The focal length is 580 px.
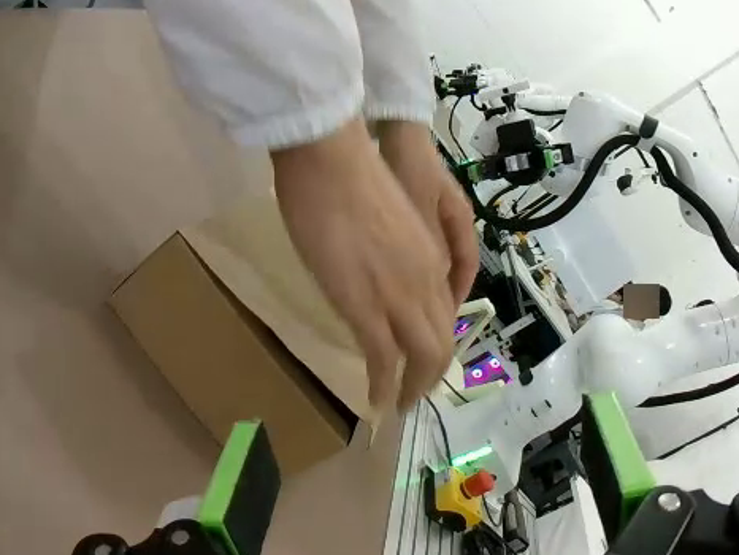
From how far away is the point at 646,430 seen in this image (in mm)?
2911

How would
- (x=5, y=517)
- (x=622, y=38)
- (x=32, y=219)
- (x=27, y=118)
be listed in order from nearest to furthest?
1. (x=5, y=517)
2. (x=32, y=219)
3. (x=27, y=118)
4. (x=622, y=38)

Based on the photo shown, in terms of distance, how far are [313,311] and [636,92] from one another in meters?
3.90

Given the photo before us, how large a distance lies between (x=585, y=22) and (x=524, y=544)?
3582mm

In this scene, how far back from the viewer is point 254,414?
1.276ft

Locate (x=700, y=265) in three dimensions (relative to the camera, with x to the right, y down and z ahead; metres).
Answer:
(2.289, -0.068, 3.546)

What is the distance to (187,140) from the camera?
58.8 cm

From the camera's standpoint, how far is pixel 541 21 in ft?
11.64

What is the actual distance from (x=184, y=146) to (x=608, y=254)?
2.32 m

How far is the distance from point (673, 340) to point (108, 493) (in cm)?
79.2

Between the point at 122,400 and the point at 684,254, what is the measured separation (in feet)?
13.31

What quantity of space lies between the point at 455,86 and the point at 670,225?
2067 millimetres

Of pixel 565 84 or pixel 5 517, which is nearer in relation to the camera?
pixel 5 517

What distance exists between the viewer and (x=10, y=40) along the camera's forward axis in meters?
0.41

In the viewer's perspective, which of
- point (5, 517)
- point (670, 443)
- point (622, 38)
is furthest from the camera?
point (622, 38)

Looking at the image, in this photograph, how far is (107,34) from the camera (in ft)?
1.80

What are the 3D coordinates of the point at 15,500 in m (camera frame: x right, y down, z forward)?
(-0.184, 0.115, 0.243)

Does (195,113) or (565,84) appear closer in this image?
(195,113)

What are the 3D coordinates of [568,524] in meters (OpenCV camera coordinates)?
(1.021, 1.309, 2.714)

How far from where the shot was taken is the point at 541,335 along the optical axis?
9.622 feet

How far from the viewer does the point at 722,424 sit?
2.49 metres

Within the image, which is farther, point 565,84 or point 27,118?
point 565,84

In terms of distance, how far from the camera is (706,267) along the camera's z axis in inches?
137.47
